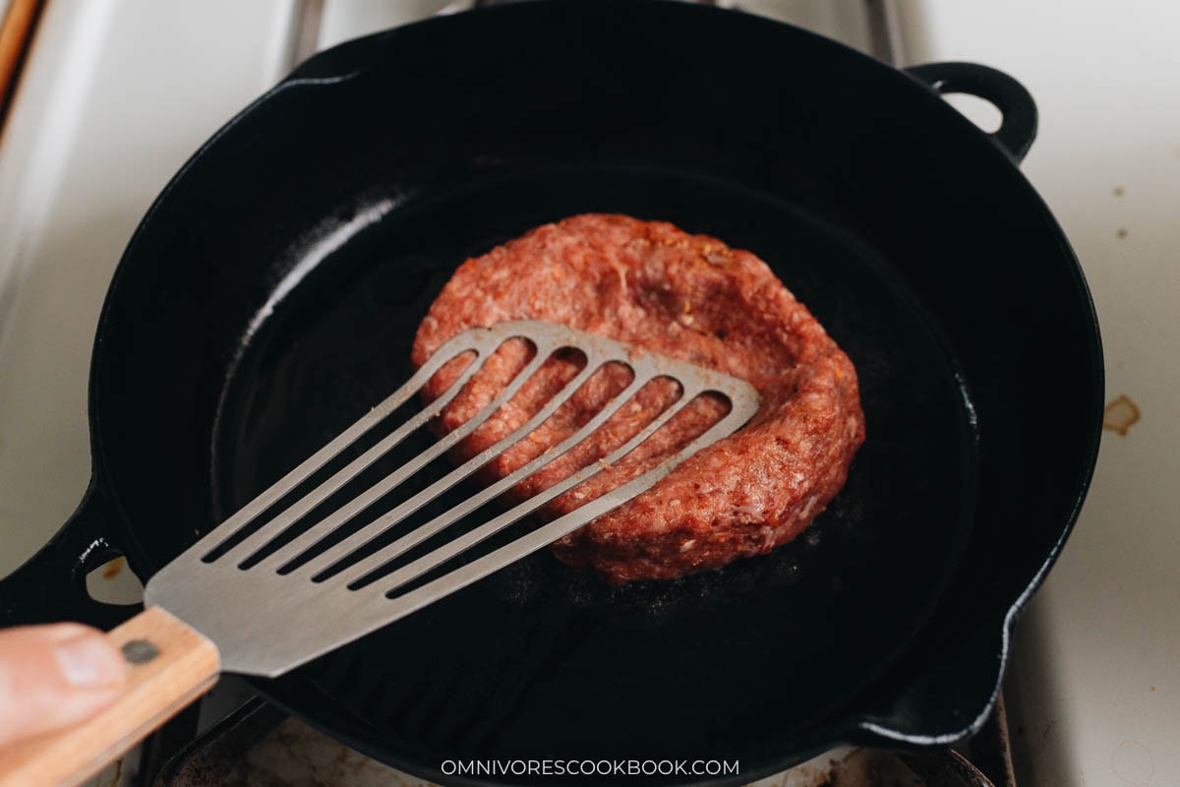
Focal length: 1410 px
Quick check: the ground meat patty near (675, 325) wider than 0.2 m?
=> No
Quick one: depth of the ground meat patty near (675, 325), in m? Just the number.
=> 0.41
What's the depth to the skillet handle near (991, 92), in m? Just the number.
=> 0.42
